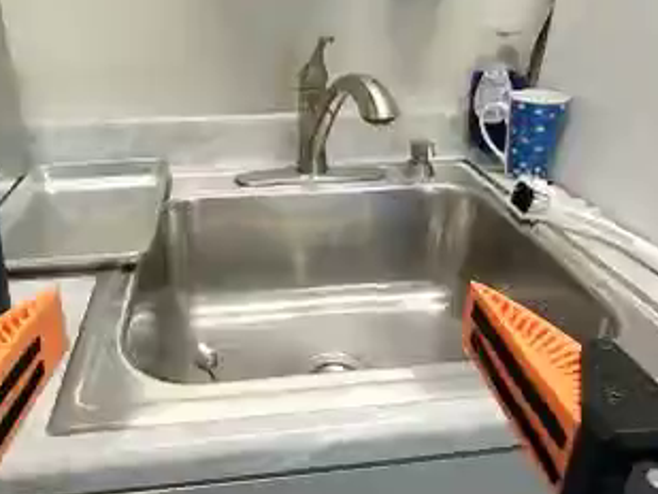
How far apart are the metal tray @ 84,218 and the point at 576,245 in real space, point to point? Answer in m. 0.680 m
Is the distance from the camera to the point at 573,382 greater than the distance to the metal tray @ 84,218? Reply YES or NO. NO
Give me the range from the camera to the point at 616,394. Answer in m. 0.135 m
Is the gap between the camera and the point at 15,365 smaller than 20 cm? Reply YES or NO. YES
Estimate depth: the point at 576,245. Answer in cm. 72.5 cm
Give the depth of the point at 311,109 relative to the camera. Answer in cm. 80.0 cm
